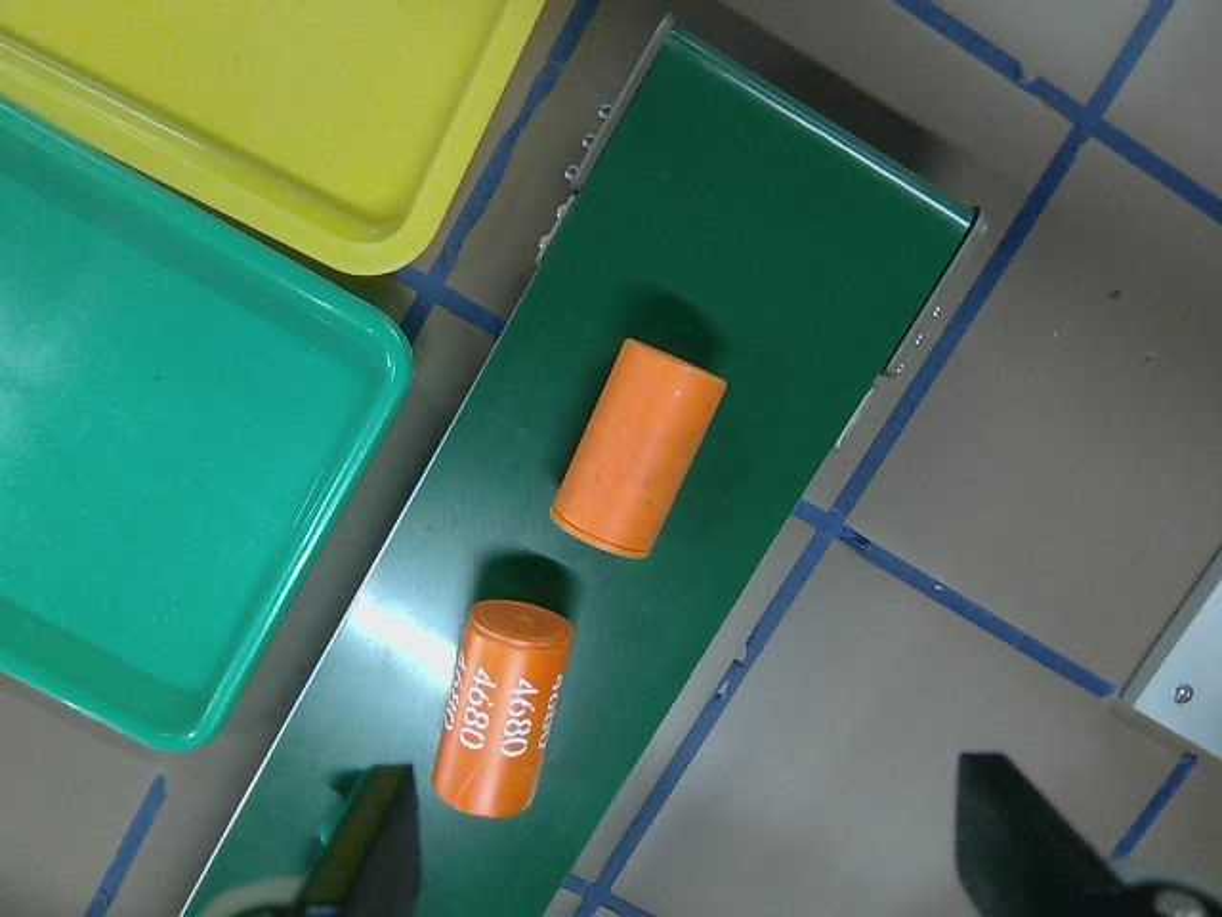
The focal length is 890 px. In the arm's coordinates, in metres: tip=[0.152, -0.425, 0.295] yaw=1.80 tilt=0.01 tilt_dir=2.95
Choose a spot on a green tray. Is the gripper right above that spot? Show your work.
Green tray: pixel (201, 396)
Spot straight below the gripper: (643, 547)
Gap right in the image ~ -0.217 m
Gap up in the image ~ 0.065 m
Image right, in the arm's axes = (cos(yaw), sin(yaw)) = (cos(1.80), sin(1.80)) = (-0.227, 0.974)
Image up, in the arm's axes = (-sin(yaw), cos(yaw)) = (-0.974, -0.227)
Move = gap right * image right + gap up * image up = -0.217 * (-0.227, 0.974) + 0.065 * (-0.974, -0.227) = (-0.014, -0.226) m
Goal = tip + move = (0.152, -0.425) + (-0.014, -0.226) = (0.138, -0.651) m
Length of the move = sqrt((-0.014)**2 + (-0.226)**2) = 0.226 m
Lined up (within 0.02 m)? 0.226 >= 0.02, so no
